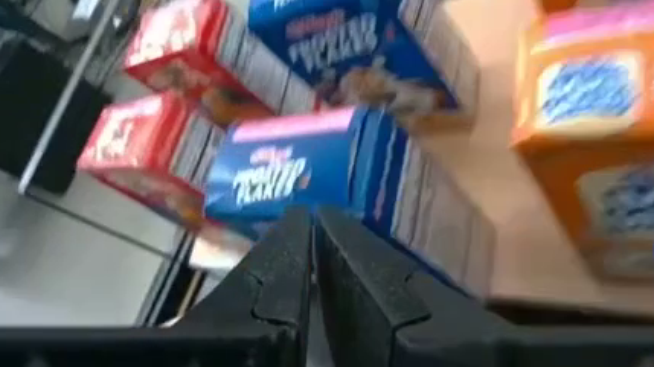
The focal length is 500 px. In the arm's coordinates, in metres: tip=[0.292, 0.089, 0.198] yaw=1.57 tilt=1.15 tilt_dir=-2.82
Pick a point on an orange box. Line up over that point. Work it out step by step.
Orange box: pixel (633, 125)
Spot straight below the gripper: (379, 276)
Error right in the image: about 0.067 m
Error up in the image: about 0.019 m
Image right, in the arm's axes = (cos(yaw), sin(yaw)) = (cos(1.57), sin(1.57)) = (0.001, 1.000)
Image up, in the arm's axes = (-sin(yaw), cos(yaw)) = (-1.000, 0.001)
Move = error right * image right + error up * image up = 0.067 * (0.001, 1.000) + 0.019 * (-1.000, 0.001) = (-0.019, 0.067) m
Target = tip + move = (0.292, 0.089) + (-0.019, 0.067) = (0.273, 0.156) m
Distance to move = sqrt((-0.019)^2 + 0.067^2) = 0.070 m
Lined up to begin with (within 0.02 m)? 0.070 >= 0.02, so no
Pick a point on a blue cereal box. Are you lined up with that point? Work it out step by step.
Blue cereal box: pixel (334, 157)
Spot straight below the gripper: (379, 276)
Error right in the image: about -0.009 m
Error up in the image: about 0.043 m
Image right, in the arm's axes = (cos(yaw), sin(yaw)) = (cos(1.57), sin(1.57)) = (0.001, 1.000)
Image up, in the arm's axes = (-sin(yaw), cos(yaw)) = (-1.000, 0.001)
Move = error right * image right + error up * image up = -0.009 * (0.001, 1.000) + 0.043 * (-1.000, 0.001) = (-0.043, -0.009) m
Target = tip + move = (0.292, 0.089) + (-0.043, -0.009) = (0.249, 0.080) m
Distance to move = sqrt((-0.043)^2 + (-0.009)^2) = 0.044 m
Lined up (within 0.02 m)? 0.044 >= 0.02, so no
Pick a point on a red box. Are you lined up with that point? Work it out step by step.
Red box: pixel (148, 151)
Spot straight below the gripper: (379, 276)
Error right in the image: about -0.113 m
Error up in the image: about 0.097 m
Image right, in the arm's axes = (cos(yaw), sin(yaw)) = (cos(1.57), sin(1.57)) = (0.001, 1.000)
Image up, in the arm's axes = (-sin(yaw), cos(yaw)) = (-1.000, 0.001)
Move = error right * image right + error up * image up = -0.113 * (0.001, 1.000) + 0.097 * (-1.000, 0.001) = (-0.097, -0.113) m
Target = tip + move = (0.292, 0.089) + (-0.097, -0.113) = (0.195, -0.024) m
Distance to move = sqrt((-0.097)^2 + (-0.113)^2) = 0.149 m
Lined up (within 0.02 m)? 0.149 >= 0.02, so no
